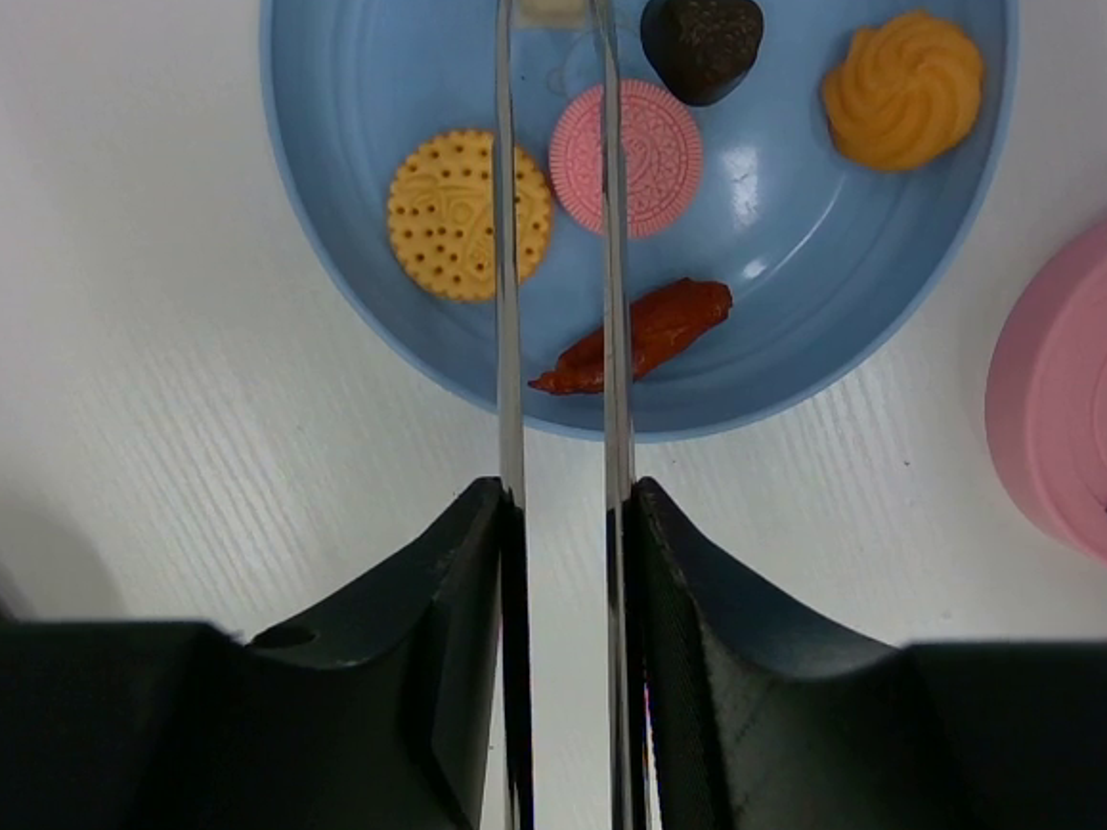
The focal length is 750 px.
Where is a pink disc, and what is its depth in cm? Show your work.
Pixel: (1075, 375)
Endpoints: (1073, 243), (1073, 544)
Size in pixels = 544 - 243 = 301 px
Real size ≈ 9.4 cm
Depth = focal length * real size / size in pixels = 750 * 9.4 / 301 = 23.4 cm
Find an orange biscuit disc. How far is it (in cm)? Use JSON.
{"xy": [442, 222], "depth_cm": 21.0}
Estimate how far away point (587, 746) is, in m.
0.27
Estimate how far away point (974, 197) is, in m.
0.20
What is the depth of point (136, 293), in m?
0.23
